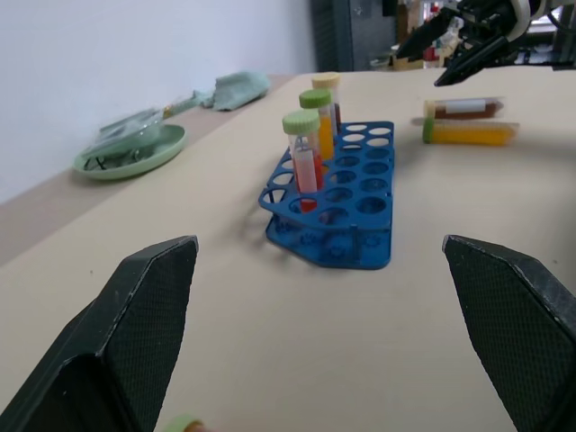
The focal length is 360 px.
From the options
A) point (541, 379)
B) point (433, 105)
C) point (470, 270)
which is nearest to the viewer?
point (541, 379)

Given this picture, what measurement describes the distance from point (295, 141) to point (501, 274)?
0.261m

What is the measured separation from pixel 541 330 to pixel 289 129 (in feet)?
0.900

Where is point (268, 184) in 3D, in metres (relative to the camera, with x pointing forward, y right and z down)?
(0.377, -0.021, -0.036)

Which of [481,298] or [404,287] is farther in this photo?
[404,287]

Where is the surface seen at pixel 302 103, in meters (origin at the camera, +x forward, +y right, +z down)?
(0.371, 0.015, -0.121)

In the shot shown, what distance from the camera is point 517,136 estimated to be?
0.469 m

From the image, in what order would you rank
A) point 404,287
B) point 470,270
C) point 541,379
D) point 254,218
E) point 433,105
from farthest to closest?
point 433,105
point 254,218
point 404,287
point 470,270
point 541,379

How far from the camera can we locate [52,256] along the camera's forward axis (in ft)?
1.333

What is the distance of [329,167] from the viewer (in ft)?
1.262

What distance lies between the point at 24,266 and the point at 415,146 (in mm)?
512

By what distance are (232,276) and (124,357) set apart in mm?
270

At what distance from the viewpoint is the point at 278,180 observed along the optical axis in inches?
17.25

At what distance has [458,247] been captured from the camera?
95 millimetres

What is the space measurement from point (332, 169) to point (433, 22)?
0.220 meters

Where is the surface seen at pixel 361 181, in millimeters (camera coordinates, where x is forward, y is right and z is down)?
(351, 72, -37)

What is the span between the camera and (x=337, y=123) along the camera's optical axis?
1.487ft

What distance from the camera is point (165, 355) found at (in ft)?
0.253

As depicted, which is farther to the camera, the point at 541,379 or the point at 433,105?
the point at 433,105

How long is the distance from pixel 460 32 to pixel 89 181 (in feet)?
1.889

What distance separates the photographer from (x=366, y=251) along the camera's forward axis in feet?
1.062

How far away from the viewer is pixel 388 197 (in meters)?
0.321

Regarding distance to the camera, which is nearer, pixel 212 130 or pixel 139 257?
pixel 139 257
